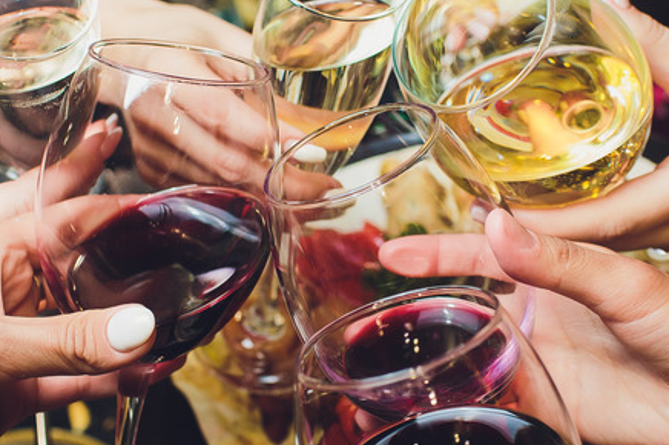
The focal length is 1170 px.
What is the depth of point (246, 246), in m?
0.401
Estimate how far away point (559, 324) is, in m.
0.454
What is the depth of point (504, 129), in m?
0.406
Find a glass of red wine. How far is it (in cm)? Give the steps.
Pixel: (372, 207)
Edge pixels: (283, 278), (461, 143)
Span in pixels = √((461 - 283)² + (278 - 143)²) = 223 px
Physical span ≈ 6.9 cm
Depth = focal length · physical span / span in pixels = 1170 · 6.9 / 223 = 36.2 cm
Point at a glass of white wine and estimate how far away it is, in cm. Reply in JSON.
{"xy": [528, 75], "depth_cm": 39.6}
